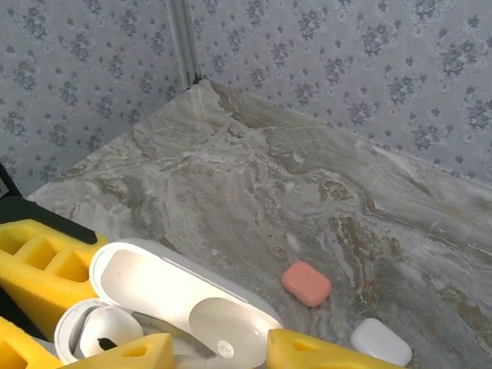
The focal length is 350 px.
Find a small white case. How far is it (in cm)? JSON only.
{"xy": [380, 340], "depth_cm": 38.2}
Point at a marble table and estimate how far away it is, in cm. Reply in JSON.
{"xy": [224, 152], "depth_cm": 64.5}
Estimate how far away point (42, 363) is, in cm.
8.9
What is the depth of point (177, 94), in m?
0.862
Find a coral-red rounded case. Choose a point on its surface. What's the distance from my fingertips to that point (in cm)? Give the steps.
Where the fingertips would meet: at (220, 347), depth ≈ 9.4 cm
Coral-red rounded case: at (304, 283), depth ≈ 43.9 cm
Ahead = object depth - fingertip depth = 43.9 - 9.4 = 34.5 cm
Right of the fingertips ≈ 11.0 cm
Down from the fingertips ≈ 5.1 cm
Straight-line distance = sqrt(ahead^2 + right^2 + down^2) = sqrt(34.5^2 + 11.0^2 + 5.1^2) = 36.6 cm
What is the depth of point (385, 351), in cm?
37.5
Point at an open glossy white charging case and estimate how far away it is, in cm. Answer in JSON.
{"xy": [174, 300], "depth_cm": 9.3}
